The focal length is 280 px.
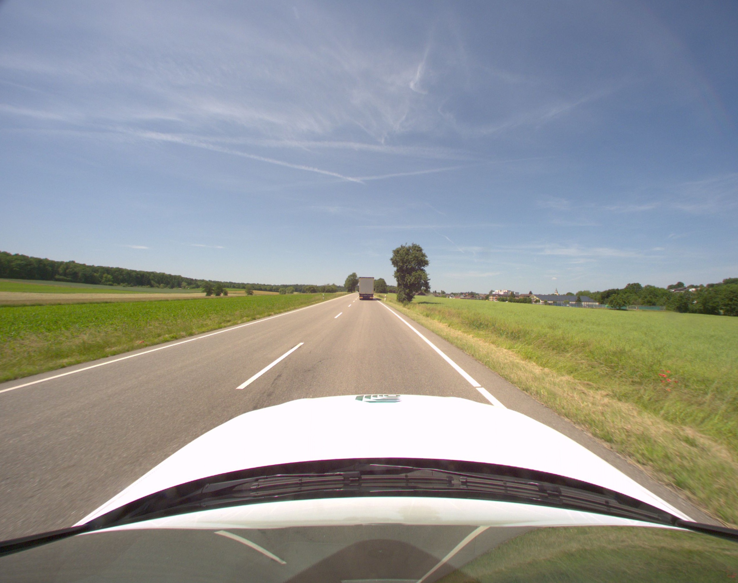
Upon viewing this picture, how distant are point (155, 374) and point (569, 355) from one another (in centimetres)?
967

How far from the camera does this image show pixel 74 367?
5.91 meters

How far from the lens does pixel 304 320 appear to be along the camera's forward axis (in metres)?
15.3

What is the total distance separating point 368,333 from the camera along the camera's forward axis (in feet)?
33.1

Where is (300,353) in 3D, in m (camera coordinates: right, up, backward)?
(-1.84, -1.58, -6.88)

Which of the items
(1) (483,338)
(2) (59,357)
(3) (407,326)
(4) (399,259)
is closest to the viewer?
(2) (59,357)

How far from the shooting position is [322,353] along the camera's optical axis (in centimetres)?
688

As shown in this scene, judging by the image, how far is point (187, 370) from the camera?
18.3 ft

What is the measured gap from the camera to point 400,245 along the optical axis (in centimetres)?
4445

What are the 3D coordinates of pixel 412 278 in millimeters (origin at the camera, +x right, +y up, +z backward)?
(5734, 1674, -41337)

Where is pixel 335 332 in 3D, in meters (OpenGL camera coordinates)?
(-1.47, -1.60, -10.47)

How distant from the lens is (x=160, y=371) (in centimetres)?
549

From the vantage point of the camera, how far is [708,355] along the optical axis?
812 cm

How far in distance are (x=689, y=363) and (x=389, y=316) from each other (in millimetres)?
12107

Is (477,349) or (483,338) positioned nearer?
(477,349)

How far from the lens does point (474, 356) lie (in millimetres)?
6341

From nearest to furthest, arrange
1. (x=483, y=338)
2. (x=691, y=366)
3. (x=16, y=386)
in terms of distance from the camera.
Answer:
(x=16, y=386) < (x=691, y=366) < (x=483, y=338)

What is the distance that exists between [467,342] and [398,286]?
1498 inches

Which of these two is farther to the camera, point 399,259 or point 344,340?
point 399,259

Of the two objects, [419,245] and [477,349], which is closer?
[477,349]

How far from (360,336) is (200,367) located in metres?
4.95

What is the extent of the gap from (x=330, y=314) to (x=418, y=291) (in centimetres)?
3077

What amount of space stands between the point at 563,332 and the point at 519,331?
6.64ft
